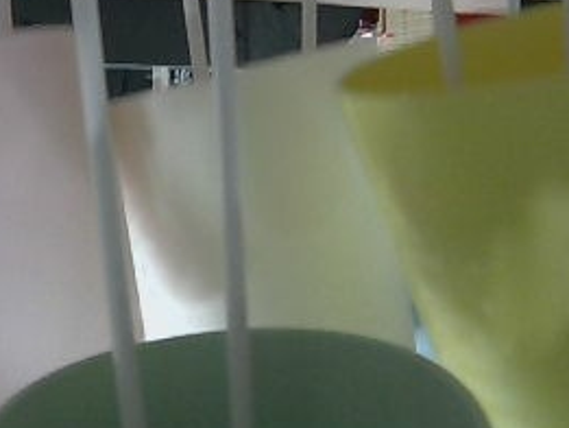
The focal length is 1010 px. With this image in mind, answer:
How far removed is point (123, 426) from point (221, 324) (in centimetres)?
6.9

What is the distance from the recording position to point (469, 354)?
17.2 cm

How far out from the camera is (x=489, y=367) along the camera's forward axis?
16.9cm

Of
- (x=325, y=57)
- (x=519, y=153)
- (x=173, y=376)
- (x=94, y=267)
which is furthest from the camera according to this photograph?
(x=325, y=57)

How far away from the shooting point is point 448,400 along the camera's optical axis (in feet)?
0.499

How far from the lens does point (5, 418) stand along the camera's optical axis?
15.4 centimetres

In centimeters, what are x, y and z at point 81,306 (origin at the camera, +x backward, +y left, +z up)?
(-19.5, 3.9, -1.8)

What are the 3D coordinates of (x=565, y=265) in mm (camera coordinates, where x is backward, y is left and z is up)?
(-152, -40, -7)

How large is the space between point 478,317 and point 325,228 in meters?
0.068

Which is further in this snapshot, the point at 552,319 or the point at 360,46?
the point at 360,46

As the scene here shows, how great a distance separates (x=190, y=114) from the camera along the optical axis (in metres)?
0.220

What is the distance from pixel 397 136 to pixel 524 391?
0.044m

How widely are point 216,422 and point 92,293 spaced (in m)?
0.039

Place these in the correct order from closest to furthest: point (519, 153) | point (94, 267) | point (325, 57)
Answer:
point (519, 153) < point (94, 267) < point (325, 57)

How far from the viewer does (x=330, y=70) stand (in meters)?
0.223

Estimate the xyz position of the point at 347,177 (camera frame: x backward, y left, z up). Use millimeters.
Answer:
(-229, -14, 8)

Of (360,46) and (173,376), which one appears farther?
(360,46)

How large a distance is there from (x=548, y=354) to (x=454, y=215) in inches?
0.97

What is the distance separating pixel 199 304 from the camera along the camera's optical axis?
23.2cm

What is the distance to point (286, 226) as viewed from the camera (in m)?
0.226

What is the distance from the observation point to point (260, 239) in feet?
0.740
